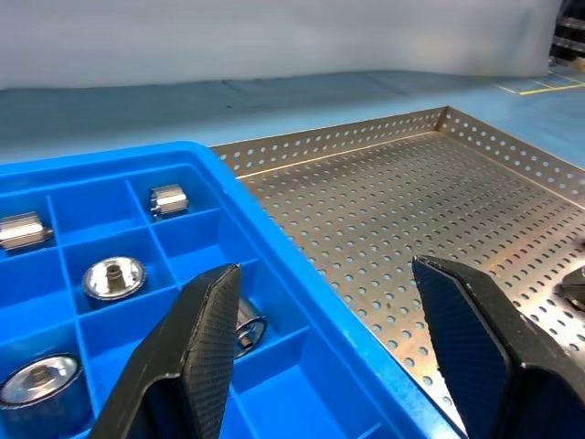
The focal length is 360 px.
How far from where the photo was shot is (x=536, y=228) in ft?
1.230

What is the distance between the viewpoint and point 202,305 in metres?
0.077

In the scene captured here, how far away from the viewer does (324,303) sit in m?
0.182

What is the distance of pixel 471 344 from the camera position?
7.4 cm

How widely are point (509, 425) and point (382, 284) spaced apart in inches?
8.38

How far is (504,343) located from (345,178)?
0.330 meters

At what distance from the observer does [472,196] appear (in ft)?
1.329

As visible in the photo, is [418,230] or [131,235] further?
[418,230]

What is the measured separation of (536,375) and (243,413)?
0.127 metres

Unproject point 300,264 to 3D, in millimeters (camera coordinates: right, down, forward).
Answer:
(4, 24, 202)

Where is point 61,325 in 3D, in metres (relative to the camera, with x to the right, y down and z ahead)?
(-0.112, 0.050, 0.174)

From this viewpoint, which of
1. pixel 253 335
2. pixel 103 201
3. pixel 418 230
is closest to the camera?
pixel 253 335

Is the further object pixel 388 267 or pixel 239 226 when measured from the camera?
pixel 388 267

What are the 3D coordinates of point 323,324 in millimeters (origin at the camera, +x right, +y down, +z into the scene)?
(15, 51, 181)

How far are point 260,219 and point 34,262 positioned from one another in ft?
0.437

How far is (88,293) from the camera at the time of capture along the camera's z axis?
0.201 metres

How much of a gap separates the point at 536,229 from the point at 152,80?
20.23 inches

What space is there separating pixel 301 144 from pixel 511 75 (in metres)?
0.837

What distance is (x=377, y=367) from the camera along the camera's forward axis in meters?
0.158

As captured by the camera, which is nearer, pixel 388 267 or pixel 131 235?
pixel 131 235

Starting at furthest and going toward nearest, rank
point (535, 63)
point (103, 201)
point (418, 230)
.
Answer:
point (535, 63) > point (418, 230) > point (103, 201)

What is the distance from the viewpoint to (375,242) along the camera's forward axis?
12.29 inches

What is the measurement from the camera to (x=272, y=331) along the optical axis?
0.742 ft
